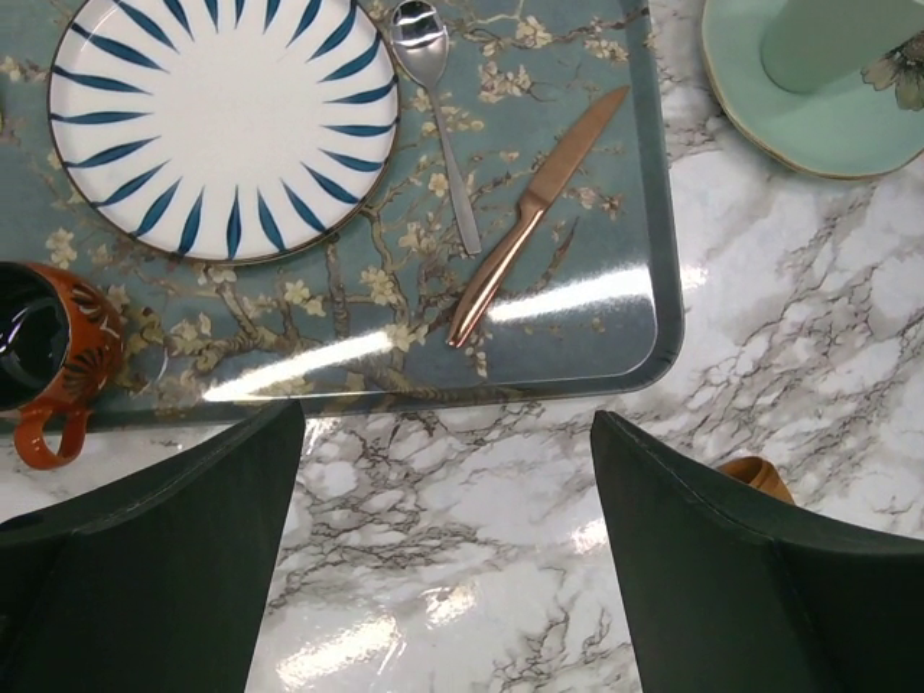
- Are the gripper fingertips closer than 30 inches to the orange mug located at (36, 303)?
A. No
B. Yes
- B.
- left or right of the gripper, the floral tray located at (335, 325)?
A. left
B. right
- A.
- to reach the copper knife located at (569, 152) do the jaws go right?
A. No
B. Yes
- B.
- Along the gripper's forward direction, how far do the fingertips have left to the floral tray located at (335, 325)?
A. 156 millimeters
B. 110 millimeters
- A.
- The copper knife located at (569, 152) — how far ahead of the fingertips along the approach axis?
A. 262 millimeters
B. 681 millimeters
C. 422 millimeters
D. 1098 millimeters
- A.
